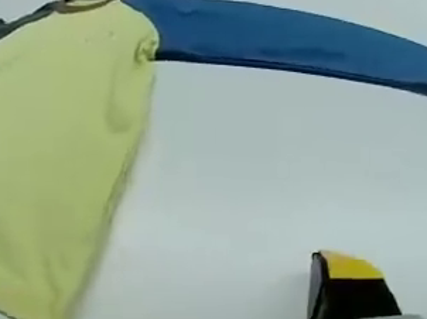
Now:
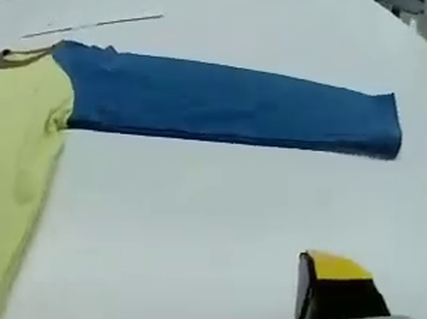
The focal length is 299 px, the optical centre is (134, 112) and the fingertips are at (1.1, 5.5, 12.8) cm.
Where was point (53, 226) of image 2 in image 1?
[157, 151]
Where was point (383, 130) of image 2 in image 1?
out of view
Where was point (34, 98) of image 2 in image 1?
[109, 38]
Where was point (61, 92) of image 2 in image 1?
[140, 30]
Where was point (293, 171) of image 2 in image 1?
[375, 108]
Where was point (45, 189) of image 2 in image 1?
[144, 115]
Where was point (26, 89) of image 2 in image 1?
[98, 31]
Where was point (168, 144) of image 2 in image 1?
[263, 75]
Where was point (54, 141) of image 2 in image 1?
[145, 72]
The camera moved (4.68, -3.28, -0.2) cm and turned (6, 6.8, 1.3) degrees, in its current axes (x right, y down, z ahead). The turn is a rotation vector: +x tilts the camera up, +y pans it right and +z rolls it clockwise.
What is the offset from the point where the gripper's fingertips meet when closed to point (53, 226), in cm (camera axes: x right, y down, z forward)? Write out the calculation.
Match in image 1: (157, 151)
Lens distortion: too large to triangulate
Depth ≈ 18.5 cm
Right of the camera ≈ -5.5 cm
Down from the camera ≈ 7.6 cm
From the fingertips = (right, down, depth) − fingertips = (-5.5, 7.6, 18.5) − (1.1, 5.5, 12.8) = (-6.6, 2.1, 5.7) cm
Would closing now pinch that exact spot? no
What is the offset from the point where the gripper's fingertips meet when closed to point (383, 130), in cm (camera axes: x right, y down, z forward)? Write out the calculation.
Match in image 1: out of view, so can't triangulate
Depth ≈ 18.2 cm
Right of the camera ≈ 20.4 cm
Down from the camera ≈ 1.5 cm
From the fingertips = (right, down, depth) − fingertips = (20.4, 1.5, 18.2) − (1.1, 5.5, 12.8) = (19.3, -4.0, 5.4) cm
Would closing now pinch that exact spot? no
